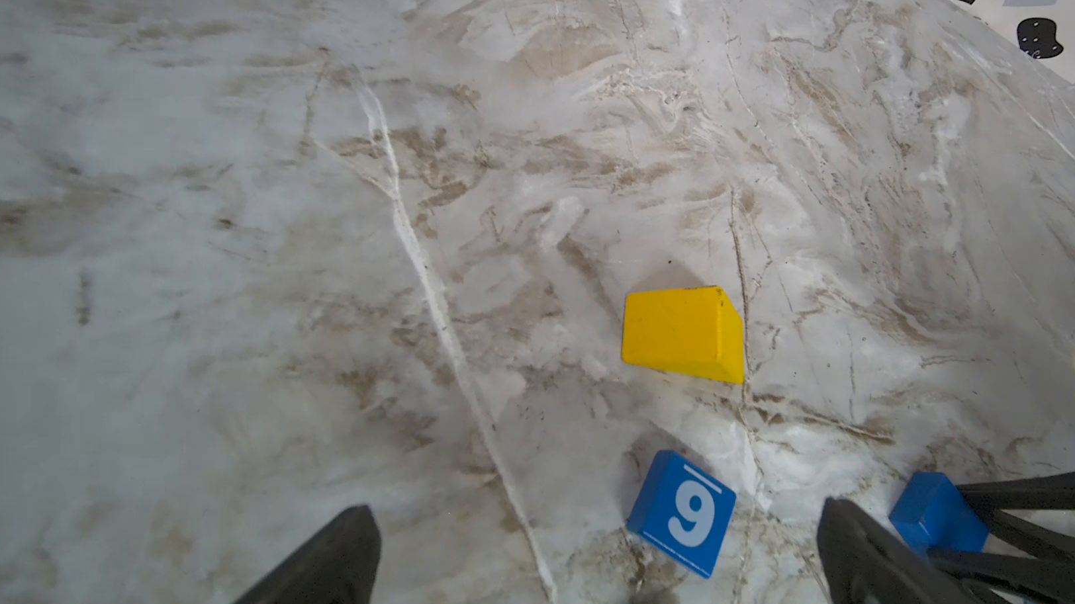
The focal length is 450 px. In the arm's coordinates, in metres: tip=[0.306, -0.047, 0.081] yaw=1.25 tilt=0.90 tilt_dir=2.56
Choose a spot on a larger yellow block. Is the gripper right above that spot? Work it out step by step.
Larger yellow block: pixel (684, 333)
Where the gripper would land: (534, 513)
Offset right in the picture ≈ 0.054 m
Offset up in the picture ≈ 0.061 m
Picture right, in the arm's axes = (cos(yaw), sin(yaw)) = (cos(1.25), sin(1.25)) = (0.315, 0.949)
Picture up, in the arm's axes = (-sin(yaw), cos(yaw)) = (-0.949, 0.315)
Move = offset right × picture right + offset up × picture up = 0.054 × (0.315, 0.949) + 0.061 × (-0.949, 0.315) = (-0.041, 0.070) m
New position = tip + move = (0.306, -0.047) + (-0.041, 0.070) = (0.265, 0.023) m
Length of the move = √((-0.041)² + 0.070²) = 0.081 m
Lined up (within 0.02 m)? 0.081 ≥ 0.02, so no
